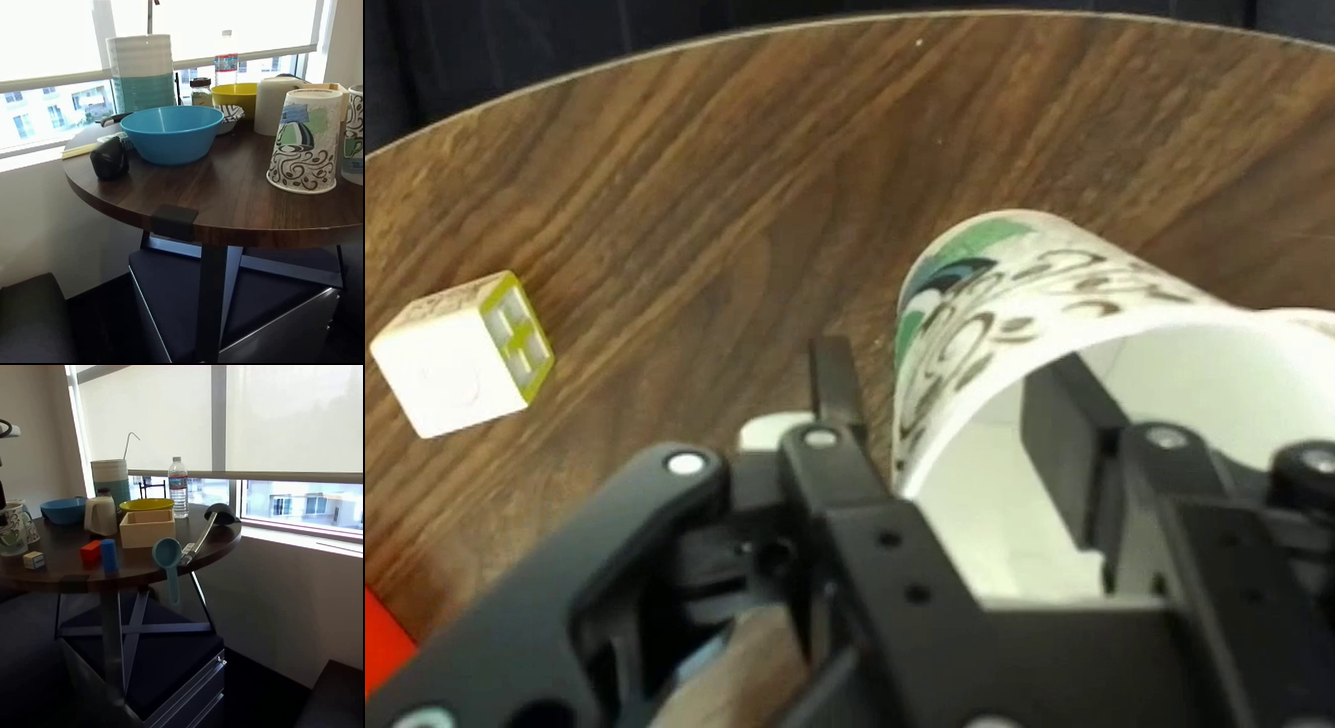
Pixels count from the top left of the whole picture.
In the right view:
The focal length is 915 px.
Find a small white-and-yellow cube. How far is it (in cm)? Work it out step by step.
Position in the image: (454, 367)
Opposite edges: (388, 383), (542, 330)
Size in pixels = √((542 − 388)² + (383 − 330)²) = 163 px
Real size ≈ 4.1 cm
Depth = focal length × real size / size in pixels = 915 × 4.1 / 163 = 23.0 cm
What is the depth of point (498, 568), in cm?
28.5
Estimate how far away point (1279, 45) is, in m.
0.22
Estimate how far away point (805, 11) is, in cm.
115.3
